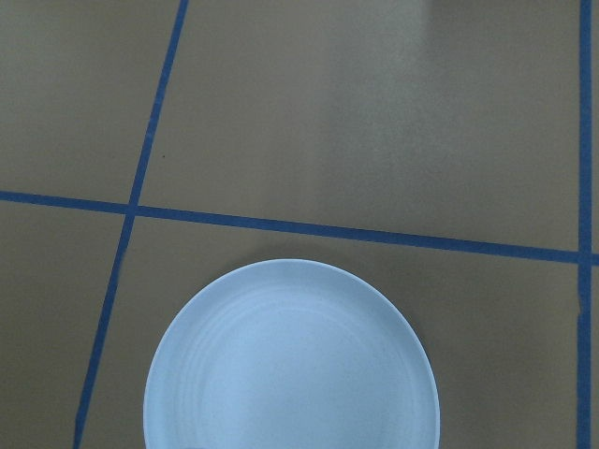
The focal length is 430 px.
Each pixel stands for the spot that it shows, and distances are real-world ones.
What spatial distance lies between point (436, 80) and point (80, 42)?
1.259 feet

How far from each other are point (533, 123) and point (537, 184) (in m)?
0.058

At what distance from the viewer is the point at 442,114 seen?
398 mm

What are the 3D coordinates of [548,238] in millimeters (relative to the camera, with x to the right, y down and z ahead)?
(207, 13, 361)

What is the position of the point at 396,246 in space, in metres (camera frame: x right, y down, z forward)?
(0.084, 0.020, 0.378)

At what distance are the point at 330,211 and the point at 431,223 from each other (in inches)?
3.50

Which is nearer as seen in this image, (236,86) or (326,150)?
(326,150)

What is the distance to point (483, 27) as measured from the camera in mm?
412

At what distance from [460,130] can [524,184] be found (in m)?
0.072

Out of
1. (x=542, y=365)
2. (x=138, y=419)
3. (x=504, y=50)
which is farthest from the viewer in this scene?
(x=504, y=50)

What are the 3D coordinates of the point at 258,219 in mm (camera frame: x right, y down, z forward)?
(-39, -3, 401)

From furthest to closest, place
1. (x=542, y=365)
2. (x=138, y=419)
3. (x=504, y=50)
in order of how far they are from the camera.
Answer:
1. (x=504, y=50)
2. (x=138, y=419)
3. (x=542, y=365)

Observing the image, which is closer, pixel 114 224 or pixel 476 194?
pixel 476 194

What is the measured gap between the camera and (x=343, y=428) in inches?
13.70

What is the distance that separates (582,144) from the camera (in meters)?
0.374

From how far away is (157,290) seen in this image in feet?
1.310

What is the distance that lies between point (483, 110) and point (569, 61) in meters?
0.091

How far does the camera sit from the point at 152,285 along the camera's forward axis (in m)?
0.401

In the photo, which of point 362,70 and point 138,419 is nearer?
point 138,419

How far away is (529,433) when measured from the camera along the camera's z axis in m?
0.331

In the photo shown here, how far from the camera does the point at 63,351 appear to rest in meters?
0.398

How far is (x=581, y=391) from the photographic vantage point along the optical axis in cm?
33.2

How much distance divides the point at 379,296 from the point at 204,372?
6.36 inches
